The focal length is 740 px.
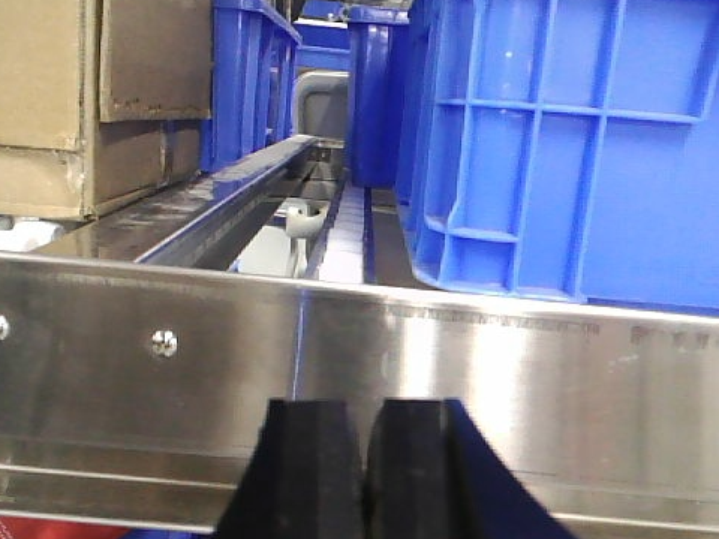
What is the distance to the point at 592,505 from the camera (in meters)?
0.264

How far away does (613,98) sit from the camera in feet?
0.942

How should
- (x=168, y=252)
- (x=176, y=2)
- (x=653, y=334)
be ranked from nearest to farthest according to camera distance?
(x=653, y=334) → (x=168, y=252) → (x=176, y=2)

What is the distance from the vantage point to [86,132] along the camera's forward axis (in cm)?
39.1

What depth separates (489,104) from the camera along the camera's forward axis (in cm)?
29.1

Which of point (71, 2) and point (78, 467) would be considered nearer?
point (78, 467)

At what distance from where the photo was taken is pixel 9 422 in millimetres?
255

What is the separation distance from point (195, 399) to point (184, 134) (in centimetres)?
39.6

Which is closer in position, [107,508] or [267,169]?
[107,508]

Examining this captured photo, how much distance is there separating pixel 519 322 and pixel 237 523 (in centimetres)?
17.9

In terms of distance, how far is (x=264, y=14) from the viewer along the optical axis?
2.342ft

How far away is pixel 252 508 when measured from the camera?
8.8cm

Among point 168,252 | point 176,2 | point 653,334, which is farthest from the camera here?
point 176,2

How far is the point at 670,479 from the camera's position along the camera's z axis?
26.2cm

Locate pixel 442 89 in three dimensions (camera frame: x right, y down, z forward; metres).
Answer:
(0.037, -0.080, 0.324)

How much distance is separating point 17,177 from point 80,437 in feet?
0.630

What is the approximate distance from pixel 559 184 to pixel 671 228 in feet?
0.163

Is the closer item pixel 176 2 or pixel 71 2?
pixel 71 2

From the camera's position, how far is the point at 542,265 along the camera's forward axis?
1.008 ft

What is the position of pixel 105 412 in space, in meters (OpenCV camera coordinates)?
(-0.086, 0.049, 0.254)

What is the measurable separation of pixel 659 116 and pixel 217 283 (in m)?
0.180

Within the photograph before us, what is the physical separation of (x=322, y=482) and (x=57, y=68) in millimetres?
346

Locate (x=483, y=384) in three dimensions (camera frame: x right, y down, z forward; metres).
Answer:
(0.043, 0.040, 0.256)
